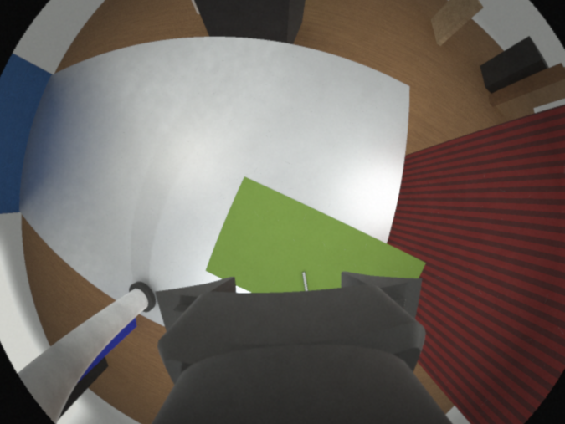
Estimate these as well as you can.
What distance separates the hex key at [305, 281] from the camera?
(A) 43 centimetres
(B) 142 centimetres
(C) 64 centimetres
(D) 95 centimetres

(A) 43 centimetres

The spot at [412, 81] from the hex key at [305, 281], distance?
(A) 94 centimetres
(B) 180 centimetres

(B) 180 centimetres

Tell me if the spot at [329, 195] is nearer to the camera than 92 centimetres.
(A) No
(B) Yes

(B) Yes

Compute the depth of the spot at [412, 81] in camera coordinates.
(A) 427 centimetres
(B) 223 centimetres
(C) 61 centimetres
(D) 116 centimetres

(D) 116 centimetres

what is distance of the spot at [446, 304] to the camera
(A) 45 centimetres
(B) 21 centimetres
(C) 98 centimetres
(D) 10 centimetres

(A) 45 centimetres

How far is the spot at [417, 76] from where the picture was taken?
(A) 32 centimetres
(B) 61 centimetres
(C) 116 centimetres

(C) 116 centimetres

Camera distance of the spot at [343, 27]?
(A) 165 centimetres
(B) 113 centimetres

(B) 113 centimetres

